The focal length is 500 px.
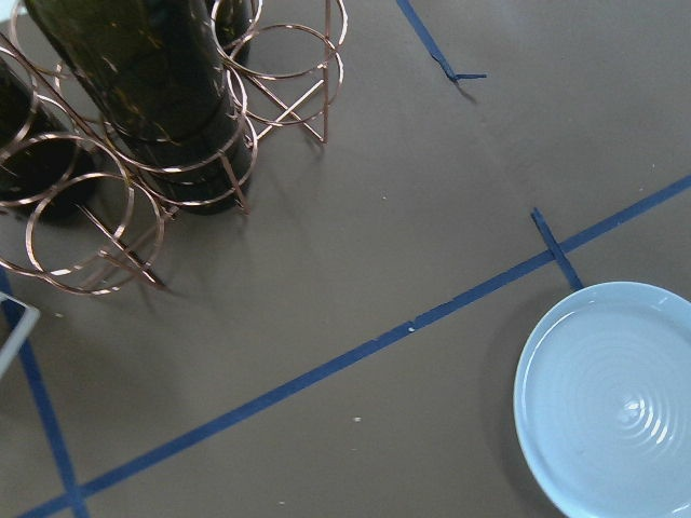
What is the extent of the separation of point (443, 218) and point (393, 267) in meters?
0.06

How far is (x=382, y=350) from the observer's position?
0.38 m

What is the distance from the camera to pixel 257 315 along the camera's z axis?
1.260 feet

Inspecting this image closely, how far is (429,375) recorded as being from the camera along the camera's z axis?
1.254 feet

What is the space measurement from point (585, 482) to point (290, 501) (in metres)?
0.21

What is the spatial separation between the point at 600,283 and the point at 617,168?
106 millimetres

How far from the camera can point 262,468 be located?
0.36 meters

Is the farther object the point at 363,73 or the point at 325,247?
the point at 363,73

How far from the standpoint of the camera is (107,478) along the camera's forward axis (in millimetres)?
350

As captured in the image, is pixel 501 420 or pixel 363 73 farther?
pixel 363 73

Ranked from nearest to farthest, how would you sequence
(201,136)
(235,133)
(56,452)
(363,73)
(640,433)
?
(201,136), (235,133), (56,452), (640,433), (363,73)

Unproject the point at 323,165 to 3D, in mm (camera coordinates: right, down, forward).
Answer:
(-19, -80, 417)

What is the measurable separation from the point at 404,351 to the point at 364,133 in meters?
0.18

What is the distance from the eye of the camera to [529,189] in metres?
0.42

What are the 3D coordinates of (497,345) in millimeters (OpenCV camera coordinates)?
(118, 65, 391)

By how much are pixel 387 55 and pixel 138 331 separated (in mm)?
312

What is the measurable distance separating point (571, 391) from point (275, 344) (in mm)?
227

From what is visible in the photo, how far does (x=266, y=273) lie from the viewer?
392 millimetres

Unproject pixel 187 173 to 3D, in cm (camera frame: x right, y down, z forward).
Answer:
(-10.3, -5.8, 32.6)

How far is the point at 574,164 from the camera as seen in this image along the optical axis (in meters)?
0.43

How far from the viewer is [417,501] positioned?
0.36 meters

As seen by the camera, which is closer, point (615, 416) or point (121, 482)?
point (121, 482)

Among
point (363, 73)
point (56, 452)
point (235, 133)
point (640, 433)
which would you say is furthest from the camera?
point (363, 73)
